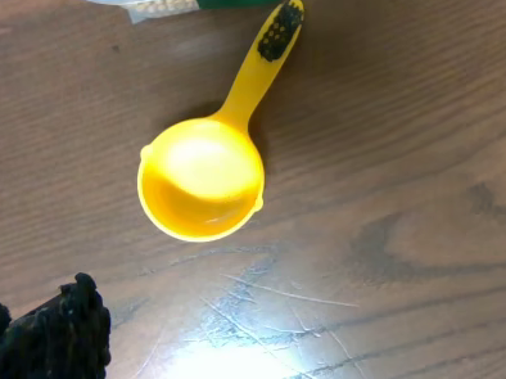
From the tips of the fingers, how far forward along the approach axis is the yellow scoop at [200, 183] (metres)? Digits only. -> 0.129
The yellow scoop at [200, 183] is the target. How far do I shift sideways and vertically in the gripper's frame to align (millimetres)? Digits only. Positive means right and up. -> (-54, -37)
